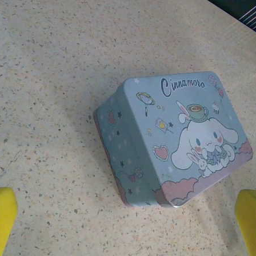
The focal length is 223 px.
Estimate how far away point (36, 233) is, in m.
0.197
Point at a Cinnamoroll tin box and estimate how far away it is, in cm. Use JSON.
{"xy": [173, 141], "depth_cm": 22.1}
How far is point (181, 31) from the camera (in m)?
0.456
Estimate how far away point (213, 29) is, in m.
0.542
